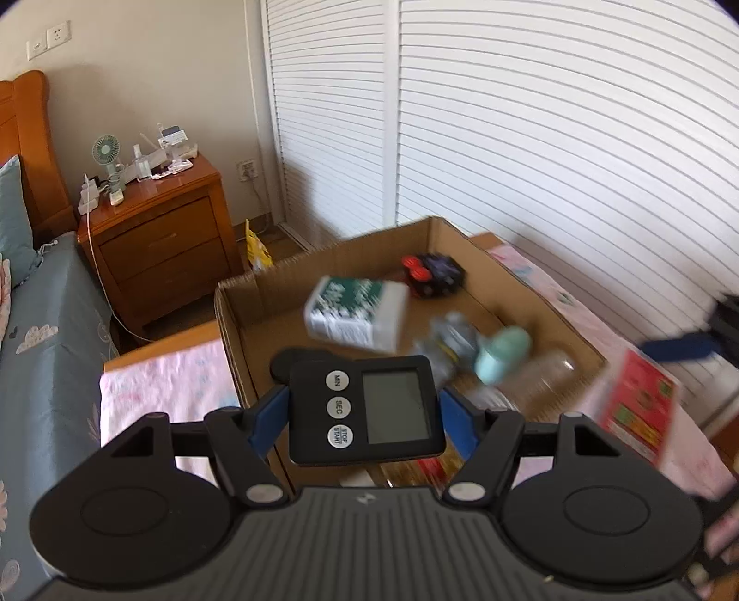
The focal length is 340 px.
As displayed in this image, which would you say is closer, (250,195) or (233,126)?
(233,126)

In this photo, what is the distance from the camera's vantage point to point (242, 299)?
31.2cm

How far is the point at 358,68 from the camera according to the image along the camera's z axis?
672 millimetres

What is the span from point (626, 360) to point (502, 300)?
0.171 metres

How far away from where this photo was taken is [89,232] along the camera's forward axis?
70.4 centimetres

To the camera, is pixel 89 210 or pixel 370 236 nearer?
pixel 370 236

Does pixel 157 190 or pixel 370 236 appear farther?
pixel 157 190

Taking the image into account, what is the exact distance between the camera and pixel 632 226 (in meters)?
0.360

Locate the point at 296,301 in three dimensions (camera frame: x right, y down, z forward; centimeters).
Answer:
(-7.1, -1.0, 35.0)

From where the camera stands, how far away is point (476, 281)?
0.344 meters

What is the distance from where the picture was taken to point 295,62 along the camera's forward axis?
0.883 m

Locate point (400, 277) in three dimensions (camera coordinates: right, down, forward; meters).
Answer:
(0.039, -0.038, 0.388)

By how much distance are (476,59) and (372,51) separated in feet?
0.960

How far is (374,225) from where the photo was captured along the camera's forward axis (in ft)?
3.095

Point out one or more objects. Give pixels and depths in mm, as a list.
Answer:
- timer (367, 410): 132 mm

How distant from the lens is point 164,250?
35.46 inches

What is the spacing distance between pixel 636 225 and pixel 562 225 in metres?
0.127

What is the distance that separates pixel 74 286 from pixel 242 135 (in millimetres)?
893
